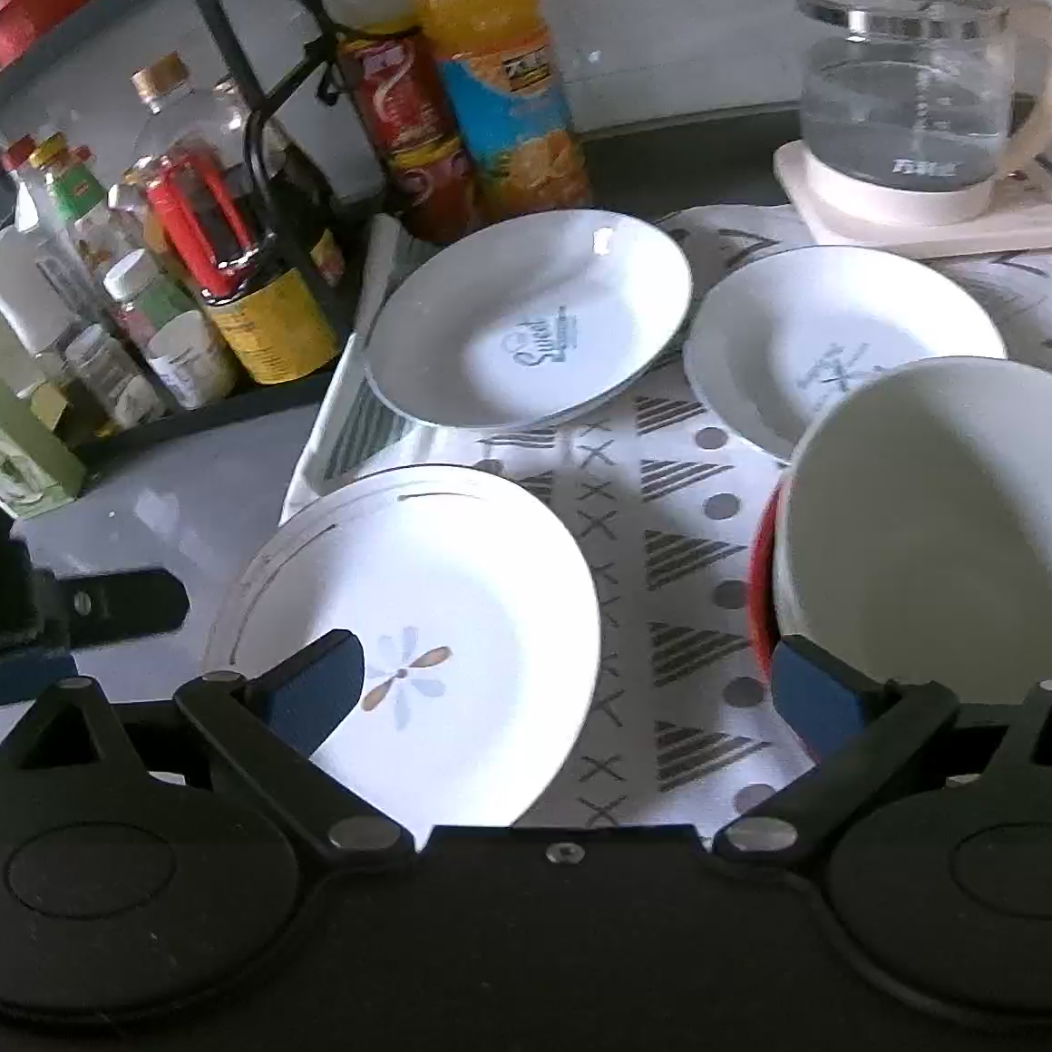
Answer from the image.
Question: To pick up the plate near (527,322), how wide is it across, in centimetres? Roughly is fine.
Answer: About 20 centimeters.

Question: I want the one farther from the camera, the white bowl near (980,530) or the plate near (527,322).
Answer: The plate.

Question: Find the real distance, not the image one, between the white bowl near (980,530) and the plate near (527,322). Report lengths in centimetres. Roughly is fine.
Answer: Estimated: 30 centimeters.

